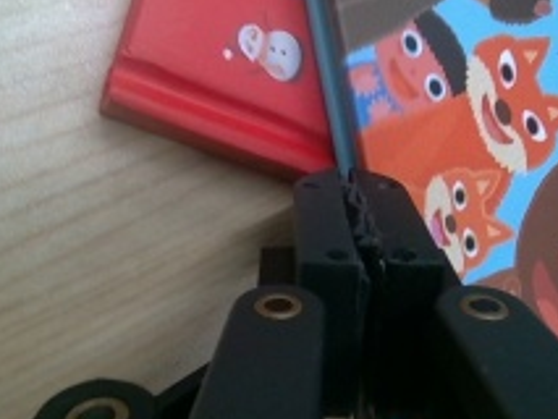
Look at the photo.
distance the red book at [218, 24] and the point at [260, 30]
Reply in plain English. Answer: Between the red book at [218, 24] and the point at [260, 30], the distance is 0.8 centimetres.
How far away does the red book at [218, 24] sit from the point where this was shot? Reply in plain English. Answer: The distance between the lens and the red book at [218, 24] is 10.2 centimetres.
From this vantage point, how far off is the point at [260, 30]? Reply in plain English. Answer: From the lens, the point at [260, 30] is about 10.5 centimetres away.
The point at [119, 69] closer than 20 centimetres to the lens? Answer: Yes
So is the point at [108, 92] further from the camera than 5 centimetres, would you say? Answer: Yes
